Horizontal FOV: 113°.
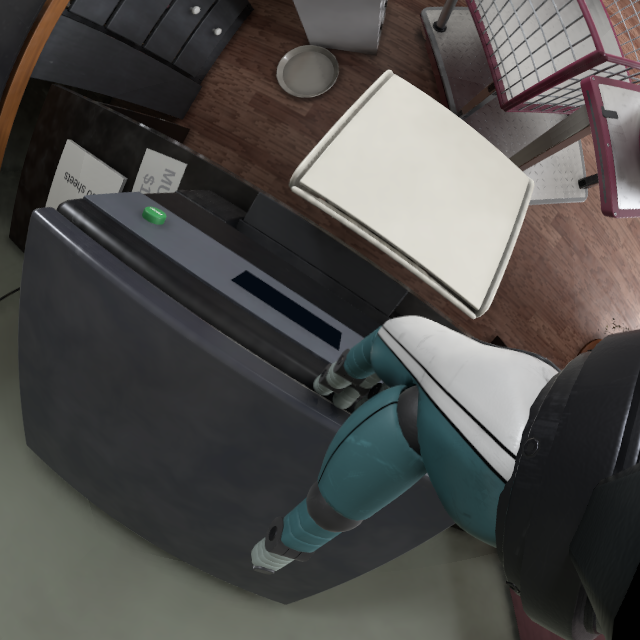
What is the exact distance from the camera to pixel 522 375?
0.198ft

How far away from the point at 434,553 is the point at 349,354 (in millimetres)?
776

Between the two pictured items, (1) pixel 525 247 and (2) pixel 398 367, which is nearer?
(2) pixel 398 367

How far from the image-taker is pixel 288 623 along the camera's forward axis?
35.0 cm

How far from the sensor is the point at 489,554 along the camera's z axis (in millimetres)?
704

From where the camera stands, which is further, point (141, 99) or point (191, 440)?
point (141, 99)

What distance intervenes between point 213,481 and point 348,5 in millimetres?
1127

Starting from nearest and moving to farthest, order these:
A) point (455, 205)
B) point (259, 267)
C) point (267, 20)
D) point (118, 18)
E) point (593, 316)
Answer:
1. point (259, 267)
2. point (455, 205)
3. point (118, 18)
4. point (267, 20)
5. point (593, 316)

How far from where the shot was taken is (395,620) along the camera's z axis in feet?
1.392

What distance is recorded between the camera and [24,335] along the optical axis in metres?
0.223

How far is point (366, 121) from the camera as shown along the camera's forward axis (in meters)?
0.356

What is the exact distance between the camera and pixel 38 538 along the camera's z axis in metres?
0.245

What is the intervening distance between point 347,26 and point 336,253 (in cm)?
92.1

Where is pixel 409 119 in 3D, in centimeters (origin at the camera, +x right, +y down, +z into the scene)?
(12.0, -26.9, 36.7)

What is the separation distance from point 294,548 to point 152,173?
613 millimetres

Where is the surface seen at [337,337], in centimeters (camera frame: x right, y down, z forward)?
(1.6, 1.6, 29.8)

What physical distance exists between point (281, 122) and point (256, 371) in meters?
1.197

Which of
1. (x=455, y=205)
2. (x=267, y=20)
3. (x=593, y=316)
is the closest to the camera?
(x=455, y=205)

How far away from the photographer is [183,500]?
264 millimetres

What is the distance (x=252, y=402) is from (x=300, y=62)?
1.308 m

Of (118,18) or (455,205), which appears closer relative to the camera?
(455,205)

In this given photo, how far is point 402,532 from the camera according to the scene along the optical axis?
24.2 cm

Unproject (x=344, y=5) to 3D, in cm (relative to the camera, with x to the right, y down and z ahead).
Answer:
(7.1, -91.3, 62.6)
